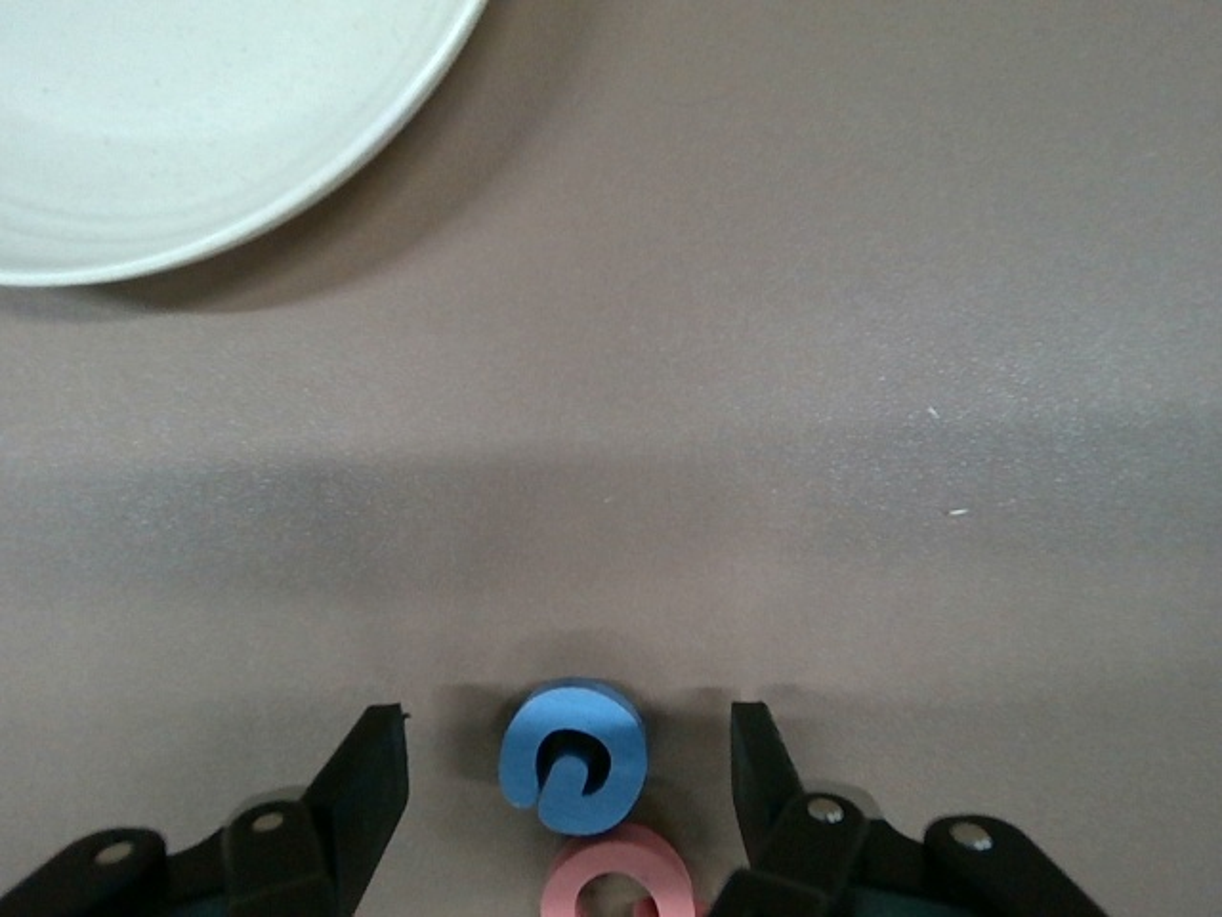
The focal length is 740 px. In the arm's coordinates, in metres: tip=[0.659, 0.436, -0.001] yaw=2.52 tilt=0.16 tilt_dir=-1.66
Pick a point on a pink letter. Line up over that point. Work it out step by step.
Pink letter: at (619, 879)
Where the gripper would land: (566, 730)
Offset right in the image ≈ 0.011 m
Offset up in the image ≈ -0.034 m
Image right, in the arm's axes = (cos(yaw), sin(yaw)) = (cos(2.52), sin(2.52)) = (-0.813, 0.582)
Image up, in the arm's axes = (-sin(yaw), cos(yaw)) = (-0.582, -0.813)
Move = offset right × image right + offset up × image up = 0.011 × (-0.813, 0.582) + (-0.034) × (-0.582, -0.813) = (0.011, 0.034) m
New position = tip + move = (0.659, 0.436) + (0.011, 0.034) = (0.670, 0.470) m
Distance to move = √(0.011² + 0.034²) = 0.036 m
Lined up before moving (within 0.02 m)? 0.036 ≥ 0.02, so no
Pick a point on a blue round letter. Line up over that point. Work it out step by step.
Blue round letter: at (571, 755)
Where the gripper would land: (566, 730)
Offset right in the image ≈ 0.002 m
Offset up in the image ≈ -0.004 m
Image right, in the arm's axes = (cos(yaw), sin(yaw)) = (cos(2.52), sin(2.52)) = (-0.813, 0.582)
Image up, in the arm's axes = (-sin(yaw), cos(yaw)) = (-0.582, -0.813)
Move = offset right × image right + offset up × image up = 0.002 × (-0.813, 0.582) + (-0.004) × (-0.582, -0.813) = (0.001, 0.004) m
New position = tip + move = (0.659, 0.436) + (0.001, 0.004) = (0.660, 0.440) m
Distance to move = √(0.001² + 0.004²) = 0.004 m
Lined up before moving (within 0.02 m)? 0.004 < 0.02, so yes
